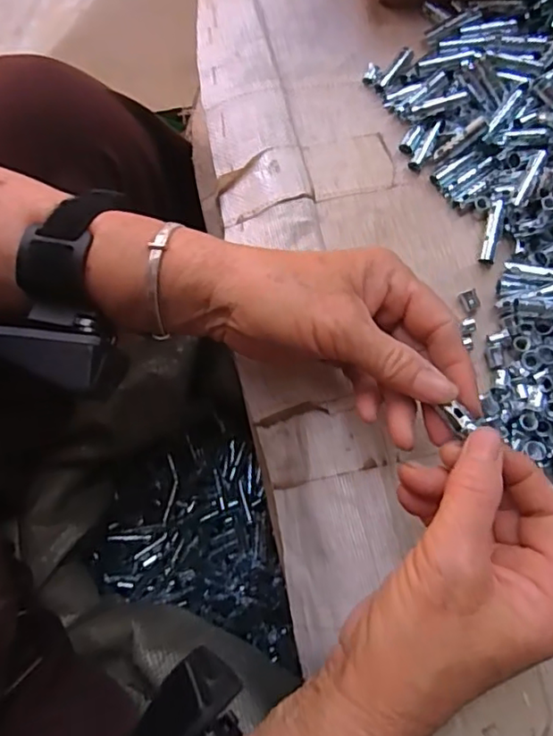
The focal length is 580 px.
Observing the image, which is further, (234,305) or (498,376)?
(498,376)

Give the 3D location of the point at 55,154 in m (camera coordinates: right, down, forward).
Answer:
(-0.129, -0.128, 0.342)

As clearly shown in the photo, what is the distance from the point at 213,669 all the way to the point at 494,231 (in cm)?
28.5

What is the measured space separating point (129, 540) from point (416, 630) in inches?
16.69

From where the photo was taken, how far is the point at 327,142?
0.374 m

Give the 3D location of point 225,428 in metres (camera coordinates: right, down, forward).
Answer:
(-0.052, 0.062, 0.646)

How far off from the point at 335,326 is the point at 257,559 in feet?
1.299

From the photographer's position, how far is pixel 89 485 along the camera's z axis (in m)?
0.574

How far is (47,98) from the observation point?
341 mm

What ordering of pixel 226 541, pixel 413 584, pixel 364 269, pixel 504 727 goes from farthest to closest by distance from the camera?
pixel 226 541
pixel 504 727
pixel 364 269
pixel 413 584

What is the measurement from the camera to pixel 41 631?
0.461 m

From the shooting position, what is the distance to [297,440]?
34.6 centimetres

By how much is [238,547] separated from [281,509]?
0.260m

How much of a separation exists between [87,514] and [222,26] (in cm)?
42.4

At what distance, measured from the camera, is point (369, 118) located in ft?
1.251

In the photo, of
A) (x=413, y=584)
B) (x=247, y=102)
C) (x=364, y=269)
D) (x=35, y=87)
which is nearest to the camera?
(x=413, y=584)

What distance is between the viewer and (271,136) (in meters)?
0.372

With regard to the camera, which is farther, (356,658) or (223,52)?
(223,52)

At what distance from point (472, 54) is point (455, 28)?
0.030 m

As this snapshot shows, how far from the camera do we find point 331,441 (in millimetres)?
331

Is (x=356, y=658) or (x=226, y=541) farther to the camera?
(x=226, y=541)

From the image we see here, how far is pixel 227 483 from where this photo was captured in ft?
1.988

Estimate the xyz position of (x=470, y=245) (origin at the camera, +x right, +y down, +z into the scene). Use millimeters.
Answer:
(128, -82, 364)
